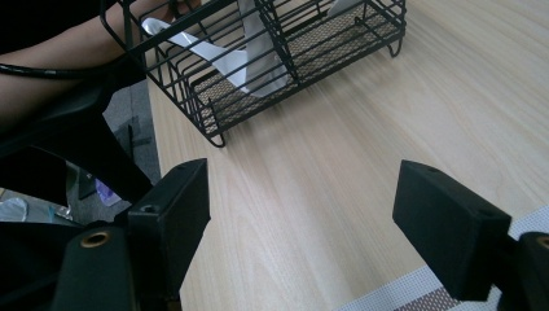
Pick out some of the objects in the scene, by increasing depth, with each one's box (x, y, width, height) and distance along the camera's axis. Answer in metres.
- black wire basket: [104, 0, 301, 146], 0.250 m
- white plastic spoon: [142, 18, 145, 79], 0.250 m

